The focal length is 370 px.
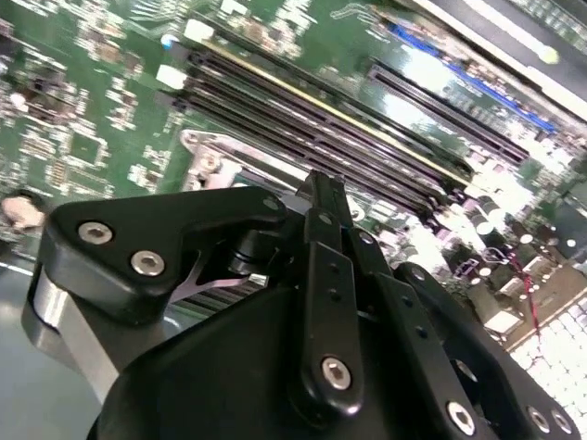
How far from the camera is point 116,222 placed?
0.076 m

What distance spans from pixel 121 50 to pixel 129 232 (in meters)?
0.117

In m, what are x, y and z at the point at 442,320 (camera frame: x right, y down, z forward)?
(0.043, 0.029, 0.105)

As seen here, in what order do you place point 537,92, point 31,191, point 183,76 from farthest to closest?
1. point 31,191
2. point 183,76
3. point 537,92

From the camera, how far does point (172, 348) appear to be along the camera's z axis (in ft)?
0.204

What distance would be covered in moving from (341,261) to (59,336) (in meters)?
0.066

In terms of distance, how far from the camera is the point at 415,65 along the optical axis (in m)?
0.160

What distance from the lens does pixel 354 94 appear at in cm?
16.7

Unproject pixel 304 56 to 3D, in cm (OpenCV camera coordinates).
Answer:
(0.5, -7.1, 15.8)

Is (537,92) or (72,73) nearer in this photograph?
(537,92)

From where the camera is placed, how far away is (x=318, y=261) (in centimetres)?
9.0

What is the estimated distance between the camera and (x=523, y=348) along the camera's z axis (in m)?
0.207

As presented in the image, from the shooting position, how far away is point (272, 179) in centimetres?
18.6

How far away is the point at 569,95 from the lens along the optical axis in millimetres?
99

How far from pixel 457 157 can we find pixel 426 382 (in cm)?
14.3

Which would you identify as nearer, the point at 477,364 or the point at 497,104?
the point at 477,364

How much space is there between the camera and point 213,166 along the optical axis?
0.589 feet

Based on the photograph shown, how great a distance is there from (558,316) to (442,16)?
0.182 m

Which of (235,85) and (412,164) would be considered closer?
(235,85)

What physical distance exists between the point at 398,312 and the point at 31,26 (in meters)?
0.181

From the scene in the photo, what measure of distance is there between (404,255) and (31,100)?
0.203 m

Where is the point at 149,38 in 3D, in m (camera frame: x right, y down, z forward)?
(-0.061, -0.077, 0.153)

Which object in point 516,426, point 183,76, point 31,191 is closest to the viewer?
point 516,426
